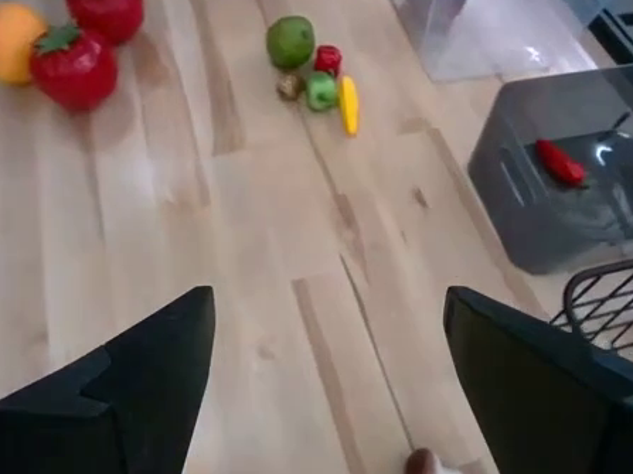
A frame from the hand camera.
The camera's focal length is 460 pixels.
- Compute the depth of the orange at (10, 43) in camera coordinates.
- Approx. 0.376 metres
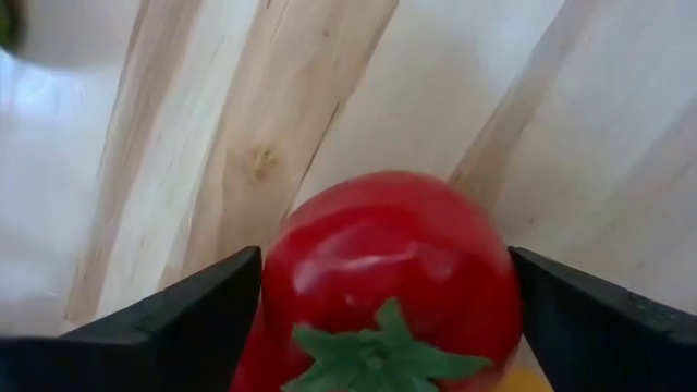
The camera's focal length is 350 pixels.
- Compute the depth of point (284, 240) in camera coordinates.
- Approx. 0.092 metres
